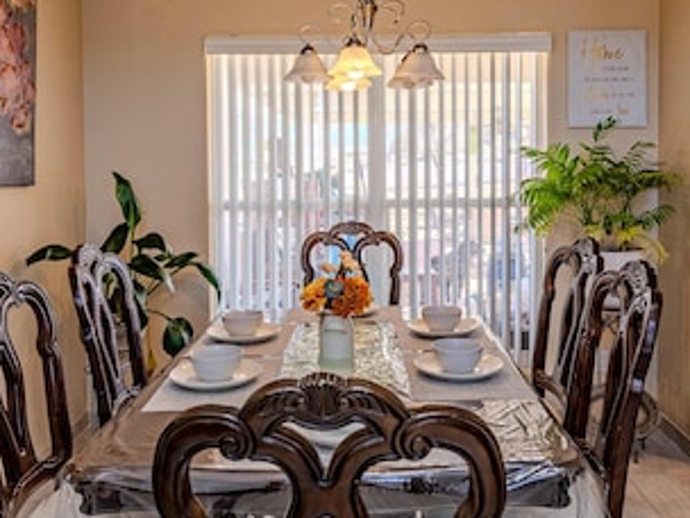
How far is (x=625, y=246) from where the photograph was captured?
4136 mm

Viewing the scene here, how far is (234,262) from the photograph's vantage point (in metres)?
4.67

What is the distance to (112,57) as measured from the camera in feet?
15.1

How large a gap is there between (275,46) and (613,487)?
305cm

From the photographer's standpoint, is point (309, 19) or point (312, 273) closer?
point (312, 273)

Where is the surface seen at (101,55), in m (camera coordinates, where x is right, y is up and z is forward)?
(-1.29, 1.08, 4.59)

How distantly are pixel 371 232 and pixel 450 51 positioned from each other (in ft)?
3.97

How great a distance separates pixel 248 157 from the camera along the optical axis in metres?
4.65

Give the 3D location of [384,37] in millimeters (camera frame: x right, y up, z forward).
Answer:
(214, 1181, 4540)

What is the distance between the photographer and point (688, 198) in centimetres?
414

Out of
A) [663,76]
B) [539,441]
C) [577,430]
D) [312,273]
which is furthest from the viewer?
[663,76]

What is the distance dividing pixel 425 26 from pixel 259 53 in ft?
2.91

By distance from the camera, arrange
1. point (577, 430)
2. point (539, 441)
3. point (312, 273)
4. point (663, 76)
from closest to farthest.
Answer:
point (539, 441) → point (577, 430) → point (312, 273) → point (663, 76)

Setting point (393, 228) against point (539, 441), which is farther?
point (393, 228)

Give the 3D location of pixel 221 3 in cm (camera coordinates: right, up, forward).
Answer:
(-65, 135, 454)

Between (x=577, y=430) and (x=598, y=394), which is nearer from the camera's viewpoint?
(x=577, y=430)

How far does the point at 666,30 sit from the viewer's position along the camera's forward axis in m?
4.39

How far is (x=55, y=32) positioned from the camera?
425 centimetres

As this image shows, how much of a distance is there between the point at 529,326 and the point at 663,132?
4.10 feet

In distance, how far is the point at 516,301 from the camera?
4.67m

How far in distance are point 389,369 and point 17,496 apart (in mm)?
1030

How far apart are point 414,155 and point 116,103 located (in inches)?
63.6

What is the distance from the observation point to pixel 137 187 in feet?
15.3
